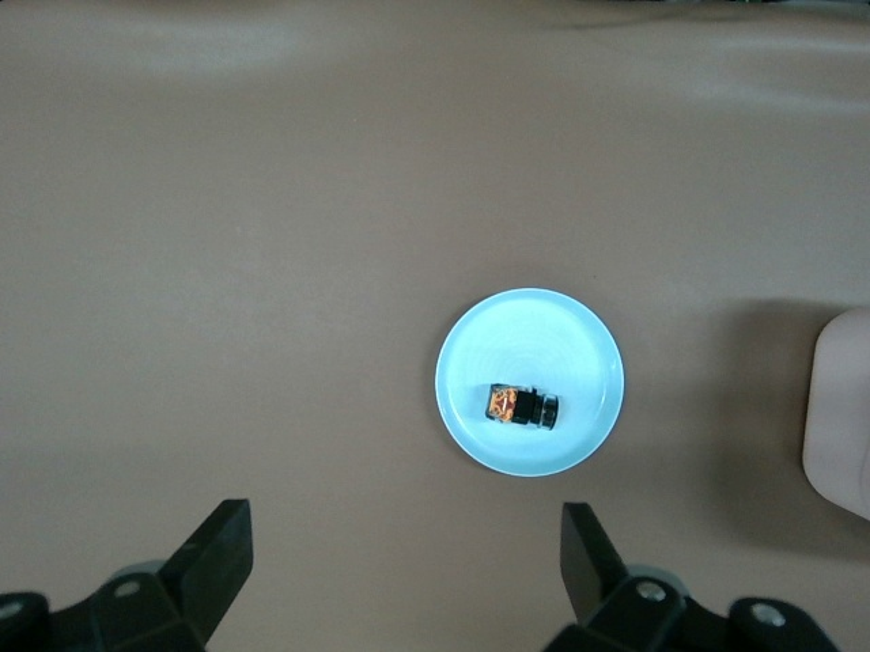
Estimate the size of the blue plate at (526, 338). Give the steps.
Physical span ≈ 18.4 cm
Edge pixels: (446, 341), (613, 424)
Span in pixels = √((613 - 446)² + (424 - 341)²) = 186 px
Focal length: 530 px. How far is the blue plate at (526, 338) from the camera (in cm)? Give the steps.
Distance = focal length · physical span / span in pixels = 530 · 18.4 / 186 = 52.4 cm
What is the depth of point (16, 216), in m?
0.538
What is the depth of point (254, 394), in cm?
53.5
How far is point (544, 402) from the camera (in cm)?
50.4
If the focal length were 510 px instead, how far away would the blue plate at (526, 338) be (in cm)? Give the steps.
Distance = focal length · physical span / span in pixels = 510 · 18.4 / 186 = 50.5 cm
